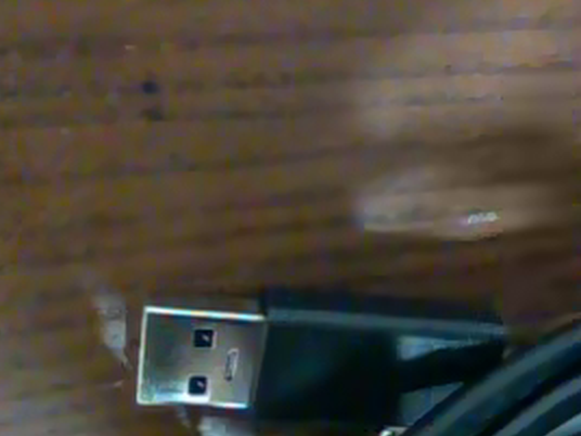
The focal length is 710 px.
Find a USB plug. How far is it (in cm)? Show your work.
Pixel: (298, 354)
Opposite edges: (142, 345), (488, 368)
Size in pixels = sqrt((488 - 142)^2 + (368 - 345)^2) = 347 px
Actual size: about 3.9 cm
Depth = focal length * actual size / size in pixels = 710 * 3.9 / 347 = 8.0 cm
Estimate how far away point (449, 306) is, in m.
0.08
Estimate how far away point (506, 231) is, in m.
0.08
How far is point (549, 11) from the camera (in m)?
0.07
